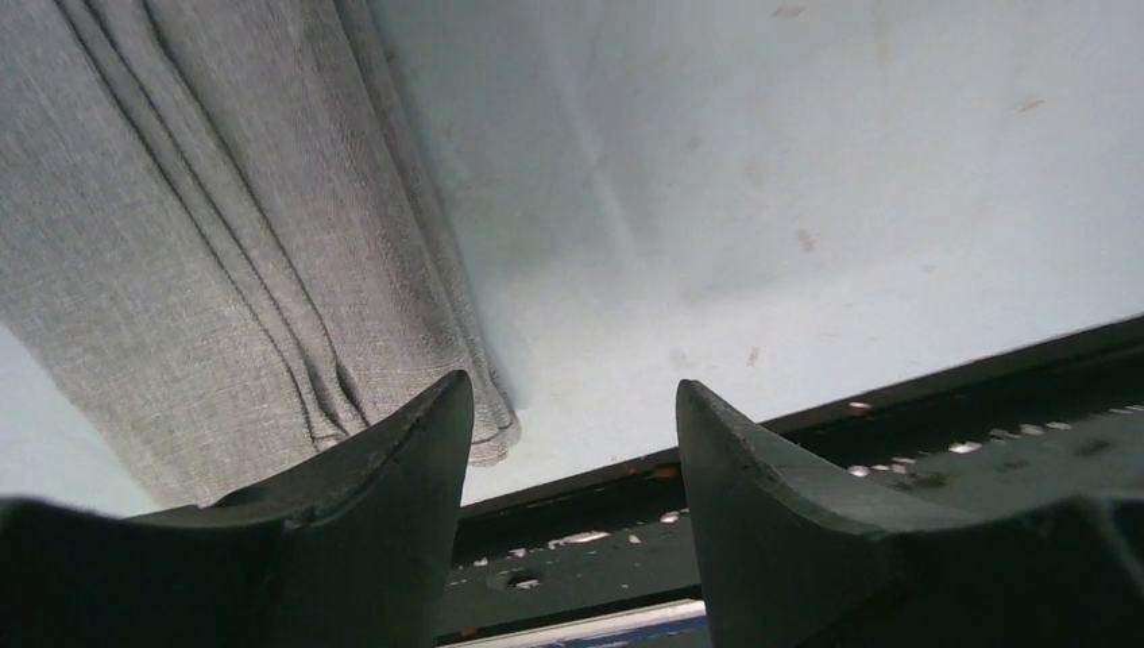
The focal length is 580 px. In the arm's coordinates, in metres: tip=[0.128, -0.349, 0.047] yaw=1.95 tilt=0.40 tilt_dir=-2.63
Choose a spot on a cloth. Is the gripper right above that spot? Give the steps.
Cloth: at (236, 307)
Spot straight below the gripper: (576, 329)
Gap right in the picture ≈ -0.111 m
Gap up in the picture ≈ 0.004 m
Picture right, in the arm's axes = (cos(yaw), sin(yaw)) = (cos(1.95), sin(1.95)) = (-0.370, 0.929)
Picture up, in the arm's axes = (-sin(yaw), cos(yaw)) = (-0.929, -0.370)
Move = gap right × picture right + gap up × picture up = -0.111 × (-0.370, 0.929) + 0.004 × (-0.929, -0.370) = (0.037, -0.105) m
Goal = tip + move = (0.128, -0.349) + (0.037, -0.105) = (0.165, -0.454) m
Distance to move = √(0.037² + (-0.105)²) = 0.111 m
Lined up (within 0.02 m)? 0.111 ≥ 0.02, so no
